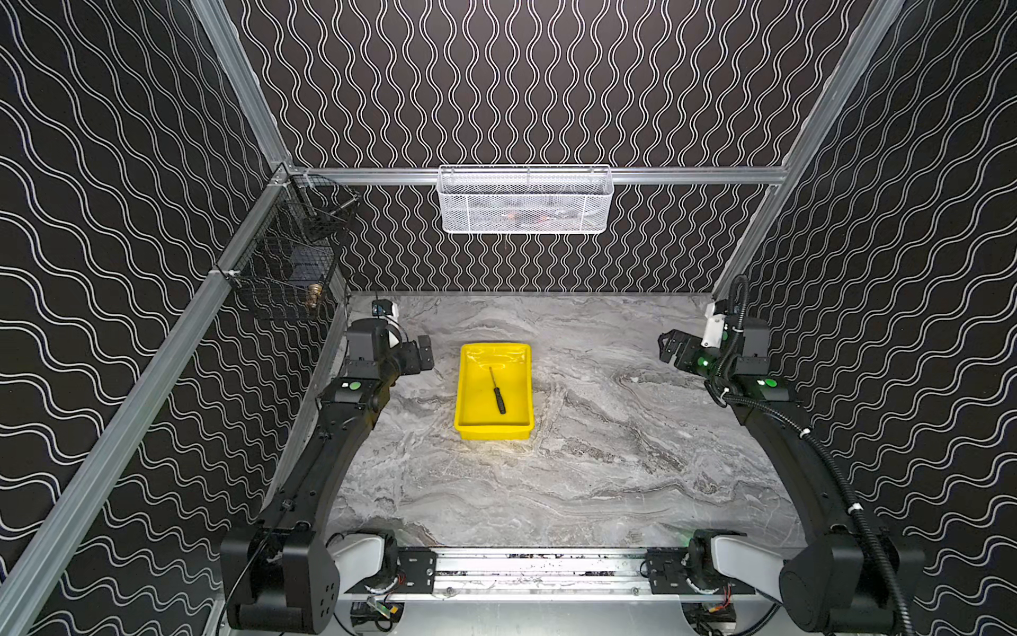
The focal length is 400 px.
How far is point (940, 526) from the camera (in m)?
0.601
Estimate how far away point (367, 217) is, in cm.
106.2
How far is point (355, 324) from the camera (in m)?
0.634
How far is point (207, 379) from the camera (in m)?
0.710
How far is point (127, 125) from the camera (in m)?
0.550
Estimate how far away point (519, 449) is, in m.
0.918
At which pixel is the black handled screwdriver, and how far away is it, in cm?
(501, 408), 96.4 cm
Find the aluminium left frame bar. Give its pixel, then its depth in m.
(116, 420), 0.534 m
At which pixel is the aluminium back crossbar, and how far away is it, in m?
(329, 176), 0.938 m
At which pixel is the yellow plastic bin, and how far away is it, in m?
(478, 416), 0.959 m
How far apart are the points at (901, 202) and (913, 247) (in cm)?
8.5
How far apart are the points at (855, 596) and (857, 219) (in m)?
0.686
